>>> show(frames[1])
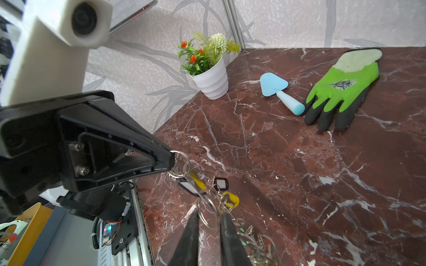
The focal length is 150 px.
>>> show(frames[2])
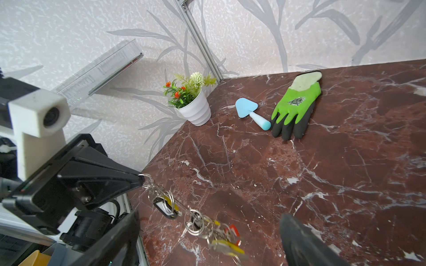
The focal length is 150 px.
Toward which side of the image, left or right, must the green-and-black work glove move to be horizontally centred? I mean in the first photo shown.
left

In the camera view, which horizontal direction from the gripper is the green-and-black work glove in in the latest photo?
right

